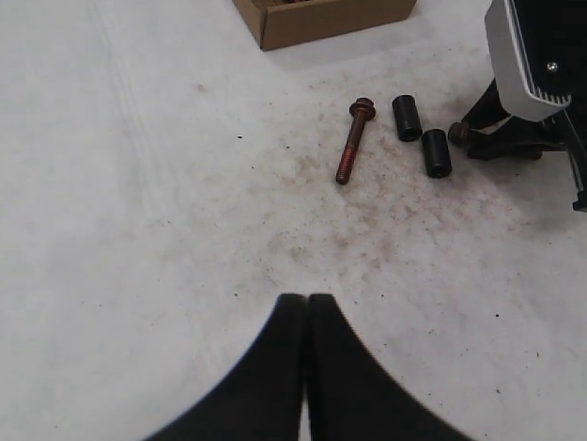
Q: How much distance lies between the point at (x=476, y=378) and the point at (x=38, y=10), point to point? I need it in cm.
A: 41.4 cm
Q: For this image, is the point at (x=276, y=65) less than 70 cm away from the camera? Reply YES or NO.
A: YES
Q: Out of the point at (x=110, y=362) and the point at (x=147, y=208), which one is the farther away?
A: the point at (x=147, y=208)
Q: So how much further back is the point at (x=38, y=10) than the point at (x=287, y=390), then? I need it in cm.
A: 29.2 cm
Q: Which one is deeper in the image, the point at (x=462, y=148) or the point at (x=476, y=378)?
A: the point at (x=462, y=148)
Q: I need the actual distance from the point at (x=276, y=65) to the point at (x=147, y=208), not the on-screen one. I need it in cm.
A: 16.4 cm
